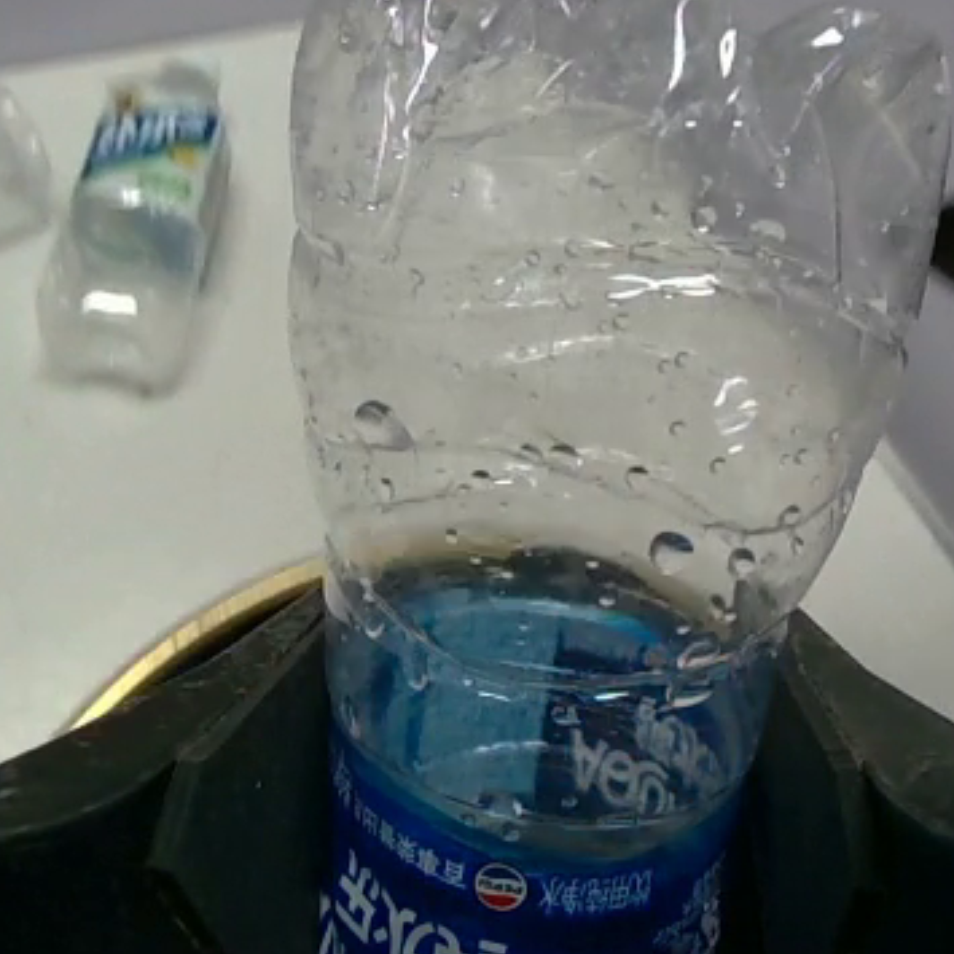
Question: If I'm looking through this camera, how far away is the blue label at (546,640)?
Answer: 108 mm

